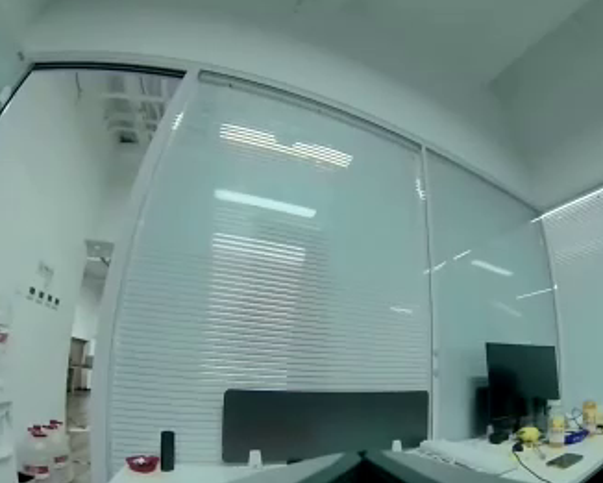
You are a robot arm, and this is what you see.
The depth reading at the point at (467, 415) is 38.7 inches.
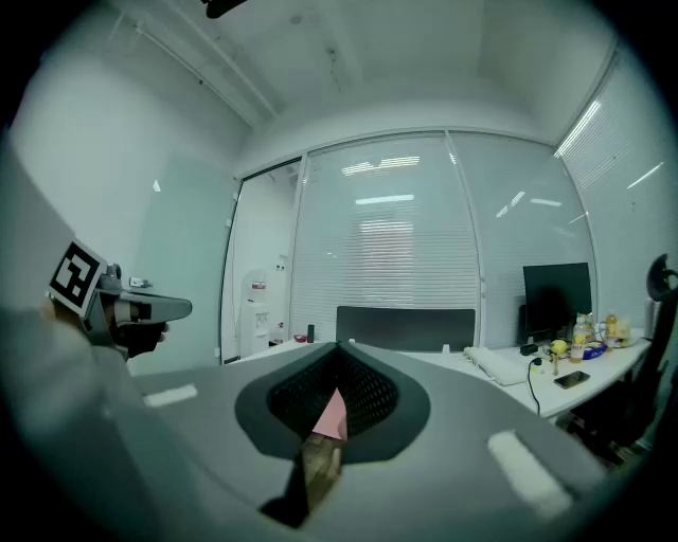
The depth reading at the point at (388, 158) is 41.9 inches.
